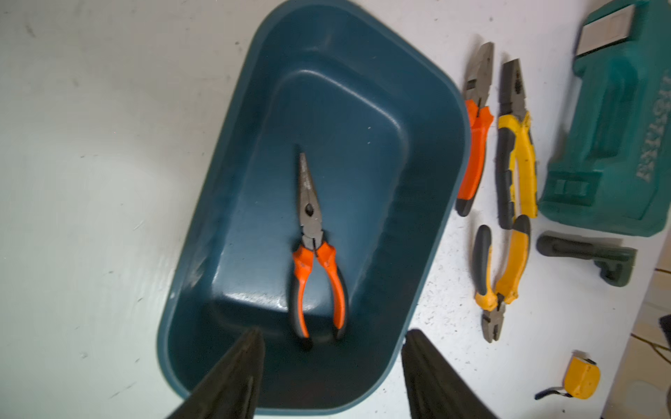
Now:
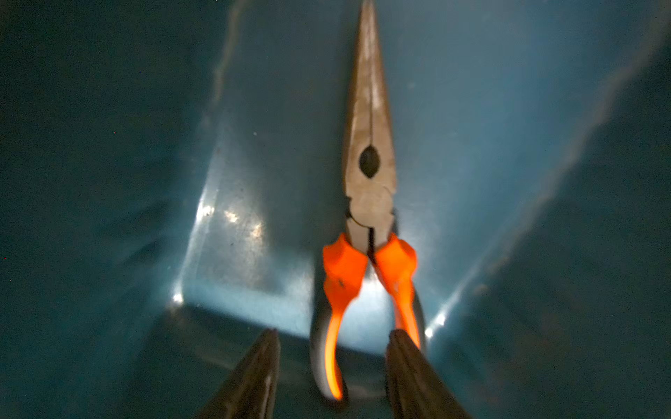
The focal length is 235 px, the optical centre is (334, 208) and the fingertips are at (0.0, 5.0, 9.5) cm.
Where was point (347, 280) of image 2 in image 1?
[305, 264]
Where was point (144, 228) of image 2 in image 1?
[208, 251]
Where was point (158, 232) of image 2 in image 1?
[210, 254]
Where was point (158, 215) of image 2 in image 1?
[212, 245]
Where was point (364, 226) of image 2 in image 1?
[310, 237]
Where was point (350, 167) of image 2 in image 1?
[301, 213]
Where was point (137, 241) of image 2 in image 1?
[203, 258]
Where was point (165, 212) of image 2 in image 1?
[214, 243]
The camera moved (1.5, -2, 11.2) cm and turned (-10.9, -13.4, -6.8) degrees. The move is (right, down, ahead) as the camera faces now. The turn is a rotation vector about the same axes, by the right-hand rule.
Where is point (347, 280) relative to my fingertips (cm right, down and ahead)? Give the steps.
In image 1: (305, 264)
Lens distortion: small
With the camera's turn undone = (305, 264) rotated by (10.9, 13.4, 6.8) degrees = (357, 218)
Shift in y = 218 - 280 = -62 px
Pixels from centre = 218 - 208 = 10 px
Depth = (focal length × move down - pixels from centre × move ahead) / shift = (235 × (-2) - 10 × 11.2) / (-62) = (-470 - 112) / (-62) = -582 / (-62) = 9.4 cm
Right of the camera ≈ 0.5 cm
Down from the camera ≈ 2.7 cm
Offset = (right, down, depth) - fingertips = (0.5, 2.7, 9.4) - (0.0, 5.0, 9.5) = (0.5, -2.3, -0.1) cm
Is that point where the fingertips would close? no
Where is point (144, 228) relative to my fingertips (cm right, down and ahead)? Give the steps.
In image 1: (208, 251)
Lens distortion: small
With the camera's turn undone = (208, 251) rotated by (10.9, 13.4, 6.8) degrees = (272, 193)
Shift in x = 272 - 144 = 128 px
Pixels from centre = 272 - 334 = -62 px
Depth = (focal length × move right - pixels from centre × move ahead) / shift = (235 × 1.5 - (-62) × 11.2) / 128 = (352.5 - (-694.4)) / 128 = 1046.9 / 128 = 8.2 cm
Right of the camera = (x - centre x) × depth / focal length = (144 - 334) × 8.2 / 235 = -6.6 cm
Down from the camera = (y - centre y) × depth / focal length = (228 - 208) × 8.2 / 235 = 0.7 cm
Offset = (right, down, depth) - fingertips = (-6.6, 0.7, 8.2) - (0.0, 5.0, 9.5) = (-6.6, -4.3, -1.3) cm
Is that point where the fingertips would close? no
